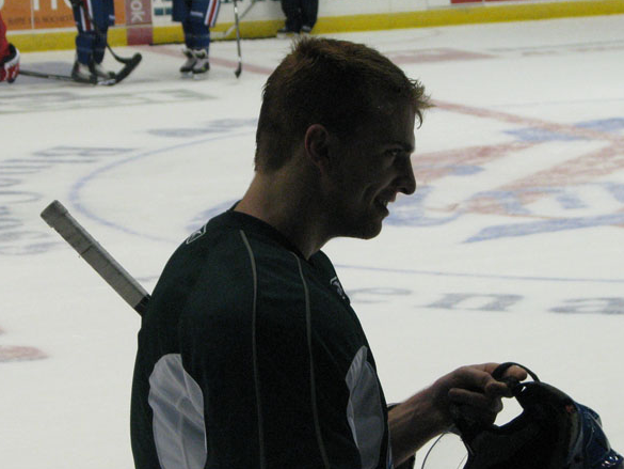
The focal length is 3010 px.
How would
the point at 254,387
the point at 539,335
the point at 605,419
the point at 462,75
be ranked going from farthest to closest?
the point at 462,75
the point at 539,335
the point at 605,419
the point at 254,387

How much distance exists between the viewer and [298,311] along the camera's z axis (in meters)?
2.66

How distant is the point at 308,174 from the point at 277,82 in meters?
0.10

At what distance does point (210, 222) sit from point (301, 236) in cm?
9

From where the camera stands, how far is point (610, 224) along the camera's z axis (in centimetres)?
1227

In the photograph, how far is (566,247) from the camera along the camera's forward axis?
11.5m

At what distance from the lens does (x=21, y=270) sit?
1124 cm

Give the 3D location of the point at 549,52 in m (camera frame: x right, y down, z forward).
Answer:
(1.94, -1.48, 24.54)

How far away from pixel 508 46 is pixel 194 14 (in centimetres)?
430

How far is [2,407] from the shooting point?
26.1 ft

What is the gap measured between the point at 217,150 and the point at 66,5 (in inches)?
374

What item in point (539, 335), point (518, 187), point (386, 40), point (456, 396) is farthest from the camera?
point (386, 40)

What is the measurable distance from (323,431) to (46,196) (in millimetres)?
11799

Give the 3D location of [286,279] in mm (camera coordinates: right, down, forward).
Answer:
(-23, 41, 2734)

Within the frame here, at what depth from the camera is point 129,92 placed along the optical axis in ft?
70.4

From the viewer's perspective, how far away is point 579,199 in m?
13.4

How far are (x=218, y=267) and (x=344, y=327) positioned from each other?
14cm

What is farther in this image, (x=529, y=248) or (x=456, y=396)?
(x=529, y=248)

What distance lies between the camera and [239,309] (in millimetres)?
2634

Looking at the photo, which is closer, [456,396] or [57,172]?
[456,396]

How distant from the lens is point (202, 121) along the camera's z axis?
1857 centimetres

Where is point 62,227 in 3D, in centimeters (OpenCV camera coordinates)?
(-29, -1, 350)

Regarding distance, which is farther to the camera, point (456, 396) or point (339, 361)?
point (456, 396)
